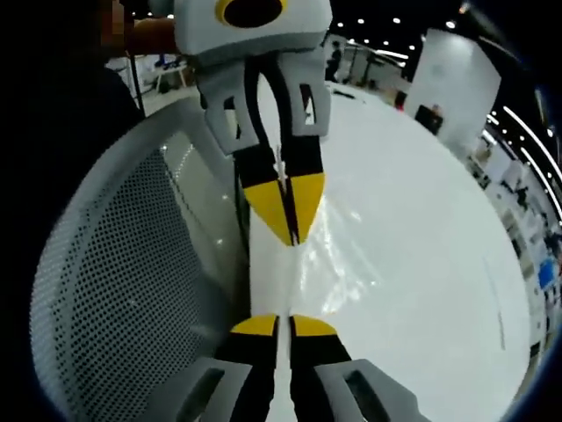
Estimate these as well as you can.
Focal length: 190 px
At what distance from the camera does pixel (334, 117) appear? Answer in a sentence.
It's 55.4 cm away.
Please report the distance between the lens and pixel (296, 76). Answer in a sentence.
The camera is 8.4 cm from pixel (296, 76).
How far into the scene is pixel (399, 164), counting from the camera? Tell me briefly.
Approximately 42.4 cm.
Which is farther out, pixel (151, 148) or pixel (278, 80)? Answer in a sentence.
Pixel (151, 148) is deeper.
